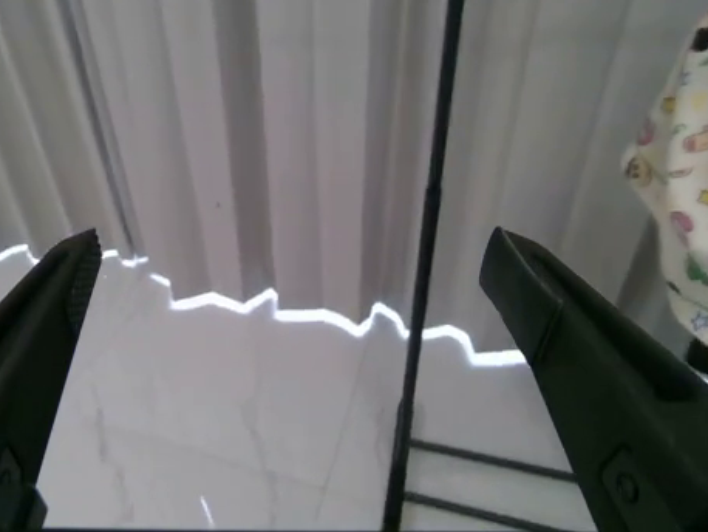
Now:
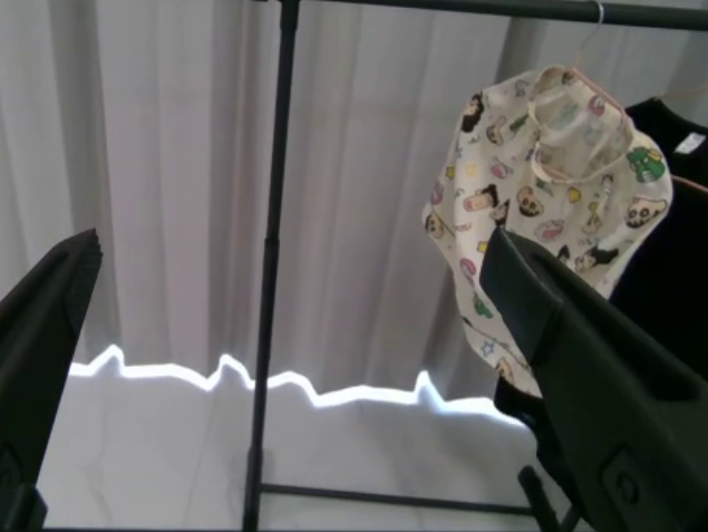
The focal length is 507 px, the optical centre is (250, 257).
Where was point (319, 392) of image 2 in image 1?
[477, 350]
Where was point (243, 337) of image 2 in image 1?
[398, 287]
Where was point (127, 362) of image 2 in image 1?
[280, 306]
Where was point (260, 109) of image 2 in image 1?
[423, 42]
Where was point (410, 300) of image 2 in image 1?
[597, 256]
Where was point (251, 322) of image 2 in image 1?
[405, 274]
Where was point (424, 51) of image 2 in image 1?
out of view
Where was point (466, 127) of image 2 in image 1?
[698, 45]
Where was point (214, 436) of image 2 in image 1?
[363, 386]
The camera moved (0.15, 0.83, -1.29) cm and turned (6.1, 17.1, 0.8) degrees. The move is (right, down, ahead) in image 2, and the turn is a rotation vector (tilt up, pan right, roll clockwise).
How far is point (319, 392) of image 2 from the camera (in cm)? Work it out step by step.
Match in image 1: (477, 350)
Lens distortion: small
With the camera's turn undone = (477, 350) rotated by (-6.1, -17.1, -0.8) degrees = (317, 395)
Parallax in y = 395 − 392 = 3 px, too small to triangulate
Depth by eye ≈ 151.2 cm
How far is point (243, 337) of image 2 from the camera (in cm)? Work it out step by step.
Match in image 1: (398, 287)
Lens distortion: small
With the camera's turn undone = (398, 287) rotated by (-6.1, -17.1, -0.8) degrees = (244, 339)
Parallax in y = 339 − 337 = 2 px, too small to triangulate
Depth by eye ≈ 149.9 cm
